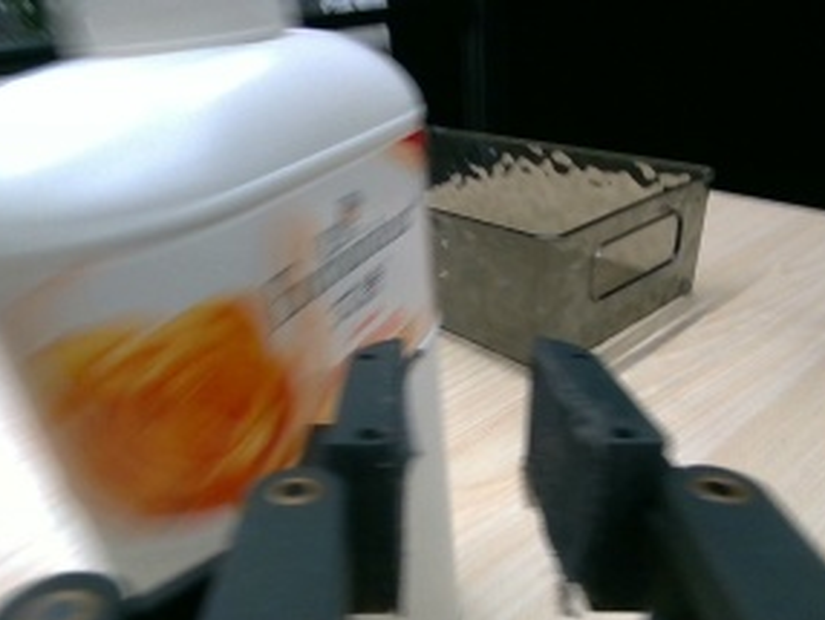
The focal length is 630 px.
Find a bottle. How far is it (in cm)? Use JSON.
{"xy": [165, 206], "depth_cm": 8.3}
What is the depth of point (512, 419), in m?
0.307
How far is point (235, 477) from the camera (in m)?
0.088
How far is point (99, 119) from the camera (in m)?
0.085
